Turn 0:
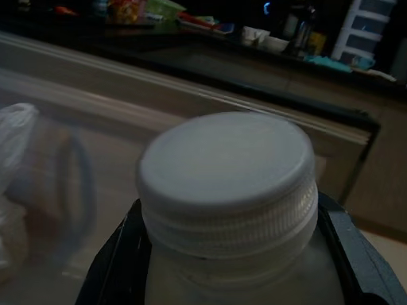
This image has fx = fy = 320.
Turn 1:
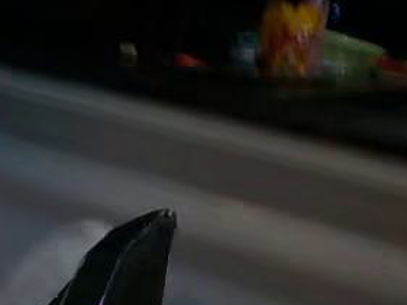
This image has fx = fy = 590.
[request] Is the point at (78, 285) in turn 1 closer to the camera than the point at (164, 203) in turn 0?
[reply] Nope.
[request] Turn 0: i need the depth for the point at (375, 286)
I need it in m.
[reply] 0.064
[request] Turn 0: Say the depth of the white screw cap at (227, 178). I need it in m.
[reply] 0.063
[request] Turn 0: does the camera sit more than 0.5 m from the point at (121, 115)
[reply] Nope.
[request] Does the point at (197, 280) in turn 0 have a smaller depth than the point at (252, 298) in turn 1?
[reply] Yep.
